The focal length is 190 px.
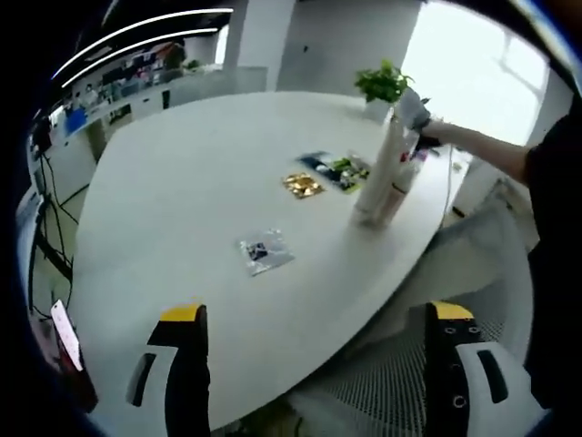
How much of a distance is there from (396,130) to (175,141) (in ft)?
1.81

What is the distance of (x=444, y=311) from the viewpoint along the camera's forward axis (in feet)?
0.26

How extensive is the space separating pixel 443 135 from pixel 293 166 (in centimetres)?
33.5

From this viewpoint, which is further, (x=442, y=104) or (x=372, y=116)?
(x=442, y=104)

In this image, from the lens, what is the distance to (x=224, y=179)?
13.31 inches

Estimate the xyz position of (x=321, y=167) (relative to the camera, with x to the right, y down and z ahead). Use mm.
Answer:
(25, -128, 419)

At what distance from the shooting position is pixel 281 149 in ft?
1.48

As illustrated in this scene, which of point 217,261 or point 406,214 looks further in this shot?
point 406,214

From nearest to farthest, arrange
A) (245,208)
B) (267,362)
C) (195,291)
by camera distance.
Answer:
(267,362) < (195,291) < (245,208)

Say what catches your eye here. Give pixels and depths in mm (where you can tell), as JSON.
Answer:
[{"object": "white table", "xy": [181, 183], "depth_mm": 311}, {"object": "clear sachet", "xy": [264, 251]}, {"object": "green plant", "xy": [383, 83], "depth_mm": 781}, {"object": "bag", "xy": [333, 169], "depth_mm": 421}, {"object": "gold sachet", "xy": [302, 185], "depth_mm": 364}]

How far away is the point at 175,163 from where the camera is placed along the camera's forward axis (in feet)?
1.15

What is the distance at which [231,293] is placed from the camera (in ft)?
0.67

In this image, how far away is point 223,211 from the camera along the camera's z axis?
0.29 meters

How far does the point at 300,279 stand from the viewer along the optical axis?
23.6 cm

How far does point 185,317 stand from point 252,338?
0.400ft

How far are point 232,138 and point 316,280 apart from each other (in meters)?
0.43

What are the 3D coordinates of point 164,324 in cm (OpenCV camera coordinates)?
(-7.6, 5.2, 6.8)

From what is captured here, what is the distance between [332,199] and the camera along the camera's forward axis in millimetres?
353
